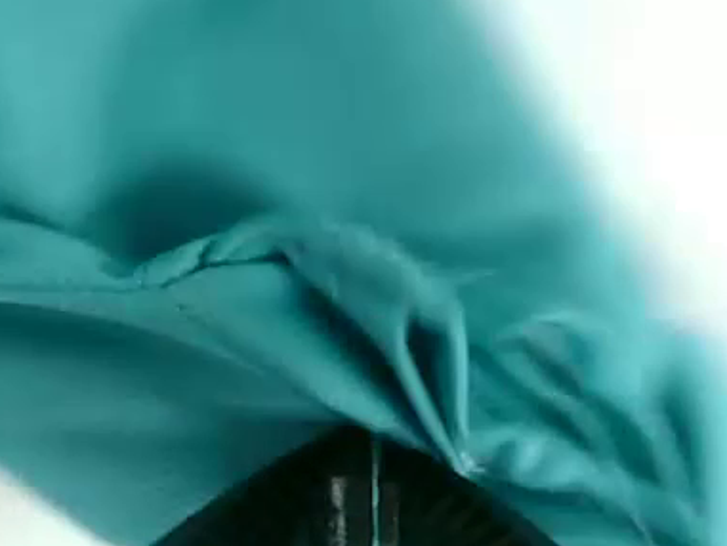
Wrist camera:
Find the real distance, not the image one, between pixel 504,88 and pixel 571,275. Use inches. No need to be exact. 1 inch
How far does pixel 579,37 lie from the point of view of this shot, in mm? 130 millimetres
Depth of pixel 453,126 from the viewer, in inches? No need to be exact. 5 inches
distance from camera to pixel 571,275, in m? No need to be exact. 0.13 metres
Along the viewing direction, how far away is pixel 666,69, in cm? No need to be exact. 13 centimetres
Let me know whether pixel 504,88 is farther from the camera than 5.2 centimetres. yep
